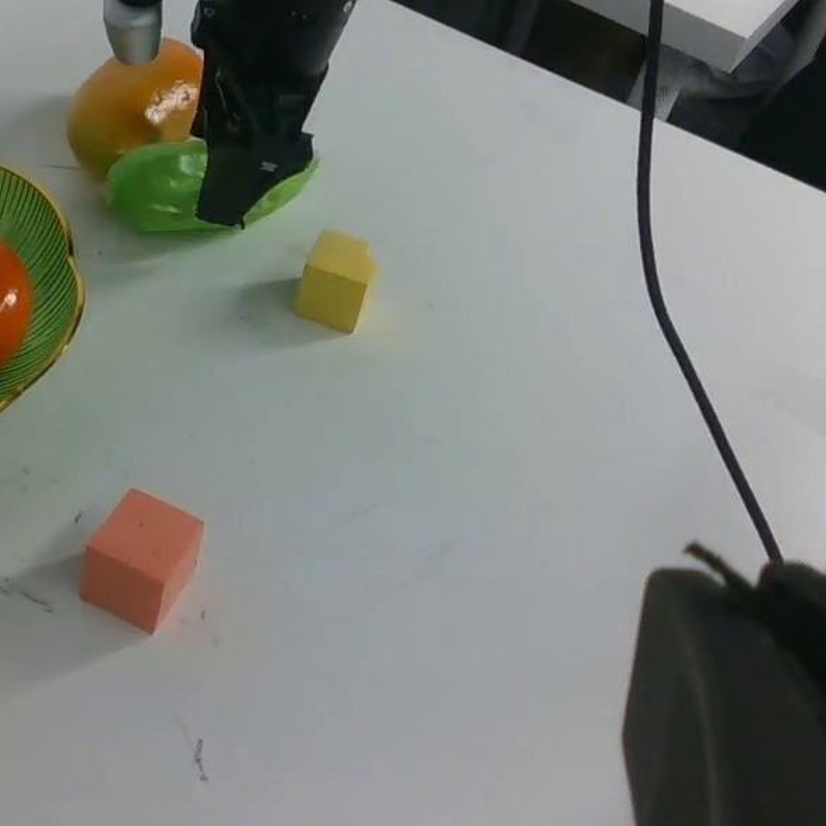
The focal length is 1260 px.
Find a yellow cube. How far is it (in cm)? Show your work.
Pixel: (340, 264)
Edge pixels: (321, 323), (351, 237)
Apparent size = √((351 − 321)² + (323 − 237)²) = 91 px
True size ≈ 5.1 cm
Distance = focal length × true size ÷ apparent size = 1260 × 5.1 ÷ 91 = 70.6 cm
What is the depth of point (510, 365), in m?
0.711
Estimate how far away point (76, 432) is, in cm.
60.1
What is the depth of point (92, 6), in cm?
93.4
